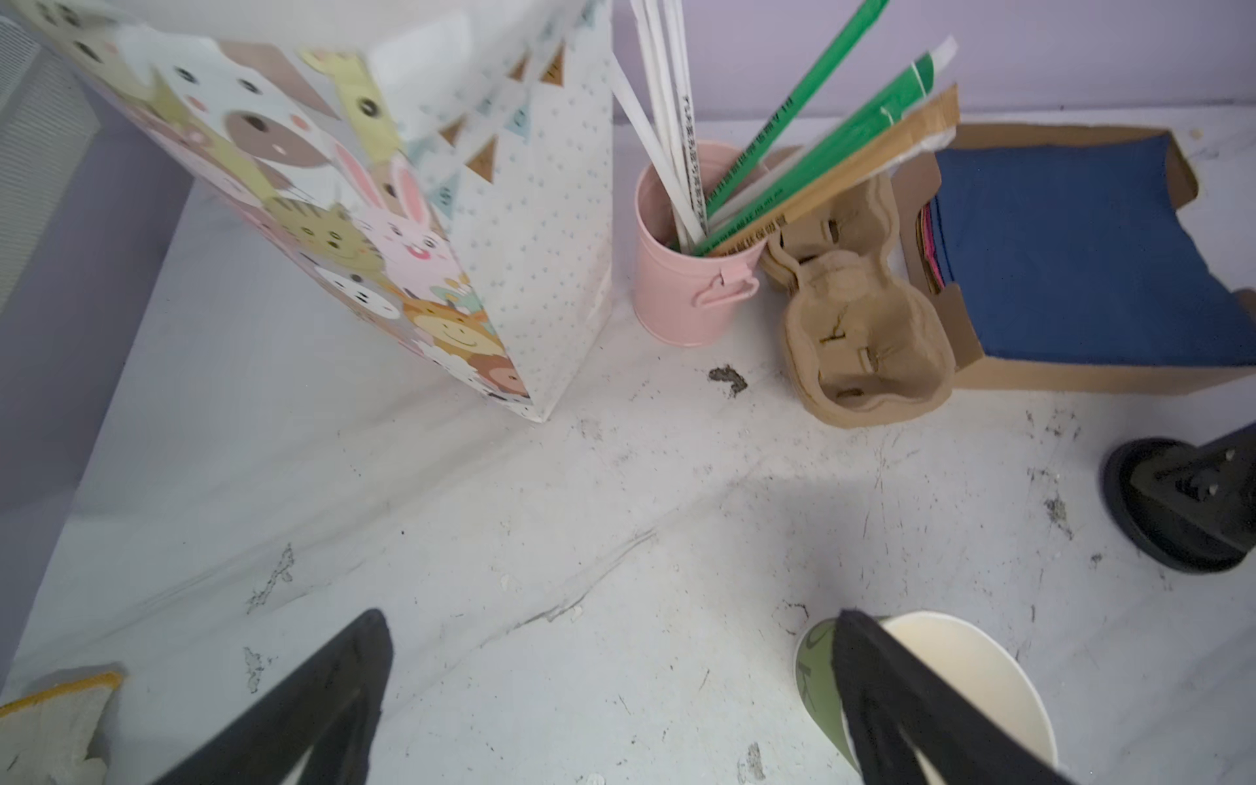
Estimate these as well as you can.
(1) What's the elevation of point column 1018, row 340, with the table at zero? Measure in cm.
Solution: Roughly 3.9 cm
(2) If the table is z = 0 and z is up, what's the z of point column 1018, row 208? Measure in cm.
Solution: Roughly 4.0 cm
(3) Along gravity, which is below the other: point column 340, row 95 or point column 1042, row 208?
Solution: Point column 1042, row 208
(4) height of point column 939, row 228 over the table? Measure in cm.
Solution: Roughly 3.8 cm
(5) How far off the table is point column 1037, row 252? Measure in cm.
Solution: Roughly 3.9 cm
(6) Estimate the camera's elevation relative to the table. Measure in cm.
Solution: Roughly 34.4 cm
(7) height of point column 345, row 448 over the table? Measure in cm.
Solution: Roughly 0.0 cm
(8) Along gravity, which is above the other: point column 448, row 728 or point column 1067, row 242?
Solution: Point column 1067, row 242
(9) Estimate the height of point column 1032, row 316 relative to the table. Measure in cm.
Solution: Roughly 3.9 cm
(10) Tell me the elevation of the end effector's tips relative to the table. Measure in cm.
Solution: Roughly 23.8 cm
